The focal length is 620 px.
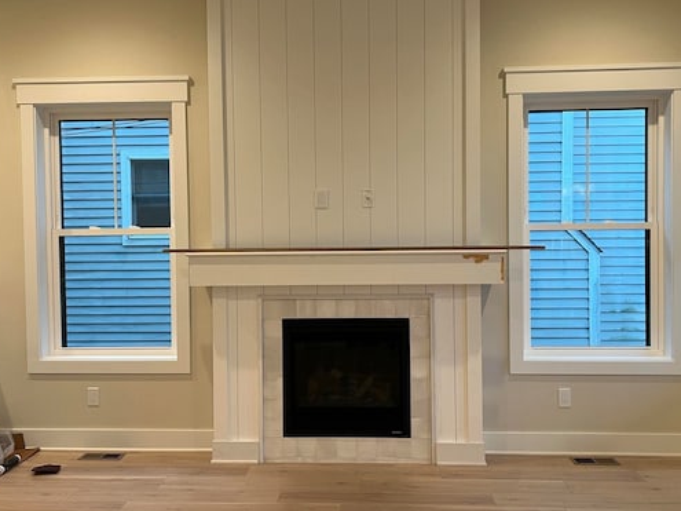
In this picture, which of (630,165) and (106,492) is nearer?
(106,492)

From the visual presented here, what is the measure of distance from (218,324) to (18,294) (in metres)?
1.29

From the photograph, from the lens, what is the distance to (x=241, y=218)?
3390 mm

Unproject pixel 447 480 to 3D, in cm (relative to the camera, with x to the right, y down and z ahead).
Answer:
(54, 113, 315)

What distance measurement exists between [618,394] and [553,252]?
87 cm

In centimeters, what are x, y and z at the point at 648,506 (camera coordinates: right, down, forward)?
(141, 114, 286)

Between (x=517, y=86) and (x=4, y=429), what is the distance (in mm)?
3610

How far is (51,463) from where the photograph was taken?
11.3 feet

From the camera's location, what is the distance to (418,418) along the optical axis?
11.2ft

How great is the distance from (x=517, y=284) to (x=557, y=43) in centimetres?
137

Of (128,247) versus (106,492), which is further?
(128,247)

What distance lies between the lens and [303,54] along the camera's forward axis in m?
3.34

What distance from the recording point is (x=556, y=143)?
360 centimetres

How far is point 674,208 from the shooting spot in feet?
11.3

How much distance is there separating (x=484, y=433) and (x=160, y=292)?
82.4 inches

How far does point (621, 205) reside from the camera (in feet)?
11.8

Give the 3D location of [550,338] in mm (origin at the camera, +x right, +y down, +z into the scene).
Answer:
(1245, 487, 3675)

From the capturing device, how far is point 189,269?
339 cm

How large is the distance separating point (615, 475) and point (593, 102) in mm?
2041

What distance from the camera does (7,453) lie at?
3442 millimetres
